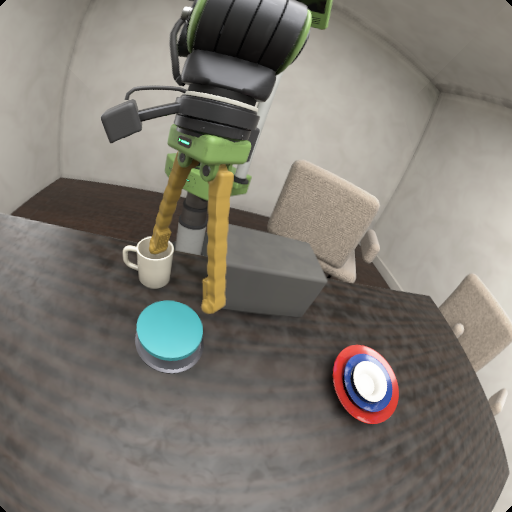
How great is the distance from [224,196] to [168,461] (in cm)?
34.8

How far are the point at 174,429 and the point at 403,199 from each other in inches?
128.65

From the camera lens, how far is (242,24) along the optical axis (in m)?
0.078

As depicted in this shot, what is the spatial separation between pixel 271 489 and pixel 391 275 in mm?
2793

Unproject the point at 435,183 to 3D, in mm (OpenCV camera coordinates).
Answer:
(2226, -899, 1914)

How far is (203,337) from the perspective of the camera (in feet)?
1.234

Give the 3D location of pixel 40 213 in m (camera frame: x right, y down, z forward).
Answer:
(-2.122, -0.419, 1.333)

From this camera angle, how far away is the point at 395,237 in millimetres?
2531

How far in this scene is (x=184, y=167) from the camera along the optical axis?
18.0 cm

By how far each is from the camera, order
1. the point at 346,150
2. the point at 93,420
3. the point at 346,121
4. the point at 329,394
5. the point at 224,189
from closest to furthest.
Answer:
the point at 224,189, the point at 93,420, the point at 329,394, the point at 346,121, the point at 346,150

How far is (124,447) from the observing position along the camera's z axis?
0.572 feet

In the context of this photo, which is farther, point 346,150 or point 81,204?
point 346,150

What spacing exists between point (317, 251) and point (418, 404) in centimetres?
100.6

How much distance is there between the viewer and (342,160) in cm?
231.0

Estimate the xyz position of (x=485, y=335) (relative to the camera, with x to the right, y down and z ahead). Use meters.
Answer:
(1.337, 0.463, 0.674)

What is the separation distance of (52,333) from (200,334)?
0.287 metres

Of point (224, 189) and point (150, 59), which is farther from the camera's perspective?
point (150, 59)

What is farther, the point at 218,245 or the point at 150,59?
the point at 150,59

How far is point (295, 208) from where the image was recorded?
1199mm

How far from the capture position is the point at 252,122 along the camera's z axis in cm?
13.7

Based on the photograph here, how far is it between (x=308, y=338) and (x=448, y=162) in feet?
9.403

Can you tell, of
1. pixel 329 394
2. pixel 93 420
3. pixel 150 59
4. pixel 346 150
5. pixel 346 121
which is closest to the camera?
pixel 93 420

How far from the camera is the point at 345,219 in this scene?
1114 millimetres
